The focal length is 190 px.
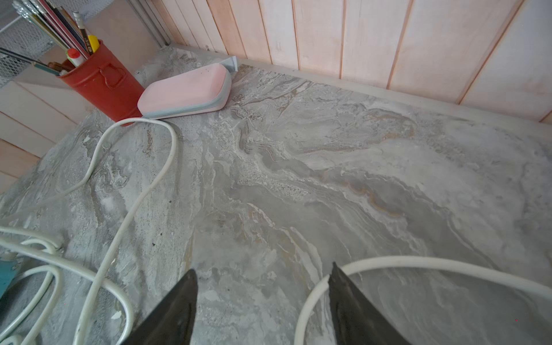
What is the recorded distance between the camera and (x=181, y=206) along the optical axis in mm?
257

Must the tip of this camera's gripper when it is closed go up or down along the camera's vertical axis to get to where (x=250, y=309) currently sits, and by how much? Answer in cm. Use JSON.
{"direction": "down", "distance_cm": 6.8}

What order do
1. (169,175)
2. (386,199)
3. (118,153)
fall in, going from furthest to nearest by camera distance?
1. (118,153)
2. (169,175)
3. (386,199)

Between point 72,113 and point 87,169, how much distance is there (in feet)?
0.920

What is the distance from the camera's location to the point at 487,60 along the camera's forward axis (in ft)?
0.605

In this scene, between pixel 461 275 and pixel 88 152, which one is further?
pixel 88 152

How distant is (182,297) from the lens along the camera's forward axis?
7.6 centimetres

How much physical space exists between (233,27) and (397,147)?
35.6cm

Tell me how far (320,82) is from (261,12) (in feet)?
0.481

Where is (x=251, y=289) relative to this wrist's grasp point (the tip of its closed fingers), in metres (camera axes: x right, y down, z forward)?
(-0.014, 0.055, 0.088)

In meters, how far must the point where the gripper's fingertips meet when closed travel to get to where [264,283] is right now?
0.100

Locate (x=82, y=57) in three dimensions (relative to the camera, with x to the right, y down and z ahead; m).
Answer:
(-0.292, -0.169, 0.307)

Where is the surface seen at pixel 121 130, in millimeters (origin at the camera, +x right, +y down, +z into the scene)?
(-298, -77, 402)

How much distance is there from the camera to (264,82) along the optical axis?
325 mm

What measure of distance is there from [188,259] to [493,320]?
254 mm

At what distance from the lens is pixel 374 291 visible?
15.4 centimetres

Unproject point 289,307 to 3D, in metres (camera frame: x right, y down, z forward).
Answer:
(0.021, 0.111, 0.167)

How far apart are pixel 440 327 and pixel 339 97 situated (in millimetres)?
231

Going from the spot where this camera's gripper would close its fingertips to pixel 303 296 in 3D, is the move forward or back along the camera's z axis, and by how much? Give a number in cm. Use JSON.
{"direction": "forward", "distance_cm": 7.2}

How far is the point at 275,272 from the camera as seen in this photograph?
0.183 meters

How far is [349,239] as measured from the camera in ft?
0.580

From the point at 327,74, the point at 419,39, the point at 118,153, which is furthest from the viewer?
the point at 118,153

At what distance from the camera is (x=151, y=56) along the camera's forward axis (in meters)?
0.572

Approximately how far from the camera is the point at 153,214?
10.45 inches

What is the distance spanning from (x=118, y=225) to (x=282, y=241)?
9.47 inches

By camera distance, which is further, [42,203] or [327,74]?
[42,203]

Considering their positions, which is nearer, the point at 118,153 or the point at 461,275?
the point at 461,275
